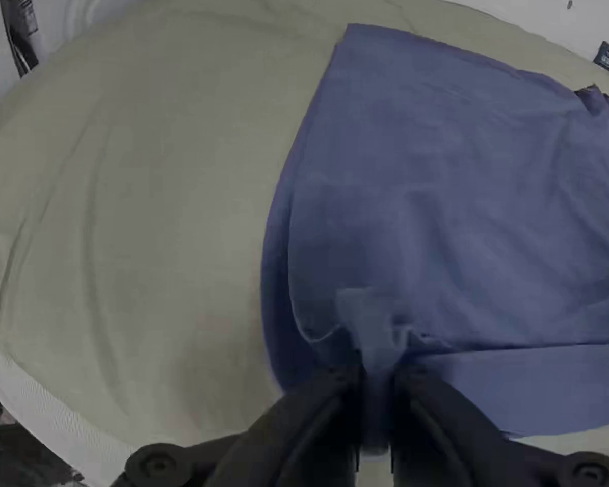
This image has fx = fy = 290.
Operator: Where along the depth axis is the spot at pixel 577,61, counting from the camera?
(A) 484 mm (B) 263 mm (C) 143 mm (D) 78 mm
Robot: (A)
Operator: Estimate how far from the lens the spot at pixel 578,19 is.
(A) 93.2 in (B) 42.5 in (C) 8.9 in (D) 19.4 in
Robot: (D)
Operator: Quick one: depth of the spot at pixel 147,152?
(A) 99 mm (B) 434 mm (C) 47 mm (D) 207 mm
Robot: (D)
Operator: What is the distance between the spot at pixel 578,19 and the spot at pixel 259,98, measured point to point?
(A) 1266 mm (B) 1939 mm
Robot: (A)
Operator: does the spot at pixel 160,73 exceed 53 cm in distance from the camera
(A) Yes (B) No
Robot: (B)
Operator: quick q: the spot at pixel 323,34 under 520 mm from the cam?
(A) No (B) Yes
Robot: (B)
